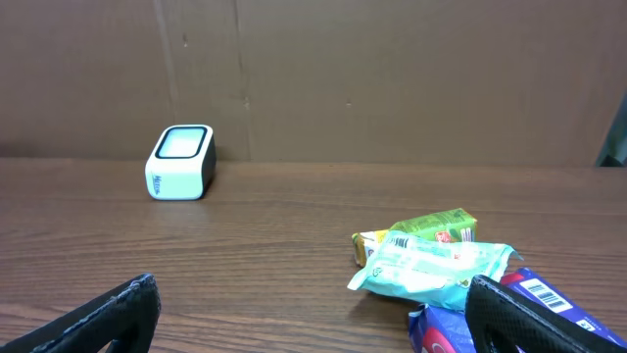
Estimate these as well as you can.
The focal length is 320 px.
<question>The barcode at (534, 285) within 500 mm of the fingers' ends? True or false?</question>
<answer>true</answer>
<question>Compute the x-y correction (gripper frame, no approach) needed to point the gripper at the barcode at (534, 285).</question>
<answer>187 mm to the right, 123 mm down</answer>
